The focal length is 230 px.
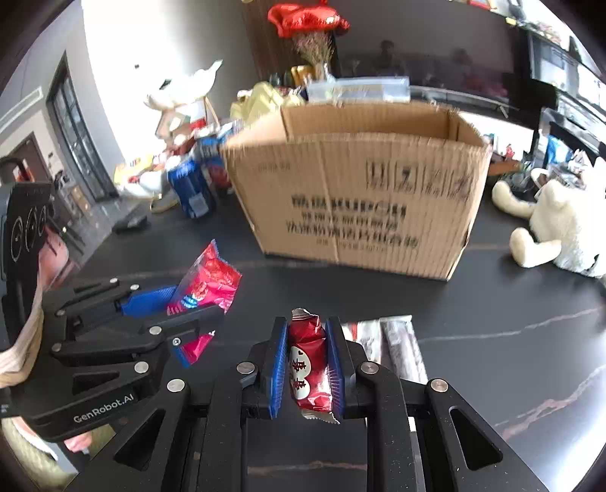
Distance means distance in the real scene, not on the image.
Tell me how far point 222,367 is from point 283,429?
88 mm

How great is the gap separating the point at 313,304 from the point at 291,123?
0.247m

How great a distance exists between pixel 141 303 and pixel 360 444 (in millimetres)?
193

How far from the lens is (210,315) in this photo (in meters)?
0.128

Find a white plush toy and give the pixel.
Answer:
(561, 223)

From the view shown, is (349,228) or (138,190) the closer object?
(349,228)

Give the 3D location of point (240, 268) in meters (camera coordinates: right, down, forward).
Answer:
(-0.085, 0.011, 0.294)

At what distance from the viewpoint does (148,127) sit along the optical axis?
160.2 centimetres

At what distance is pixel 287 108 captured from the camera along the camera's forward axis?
272 mm

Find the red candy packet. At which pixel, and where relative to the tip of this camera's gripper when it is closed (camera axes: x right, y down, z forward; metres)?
[309, 367], offset (0.000, 0.015, -0.026)

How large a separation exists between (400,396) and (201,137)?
17.35 inches

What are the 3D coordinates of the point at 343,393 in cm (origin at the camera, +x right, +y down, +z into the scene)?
(1.3, 4.5, 6.9)

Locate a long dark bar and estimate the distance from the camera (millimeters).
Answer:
(398,344), 175 millimeters

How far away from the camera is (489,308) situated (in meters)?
0.188

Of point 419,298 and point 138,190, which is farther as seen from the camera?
point 138,190

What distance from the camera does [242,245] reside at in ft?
1.071

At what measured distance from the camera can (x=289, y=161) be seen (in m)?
0.179

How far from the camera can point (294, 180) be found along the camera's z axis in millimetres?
194

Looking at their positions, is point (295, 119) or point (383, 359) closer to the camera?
point (383, 359)

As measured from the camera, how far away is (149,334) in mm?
93
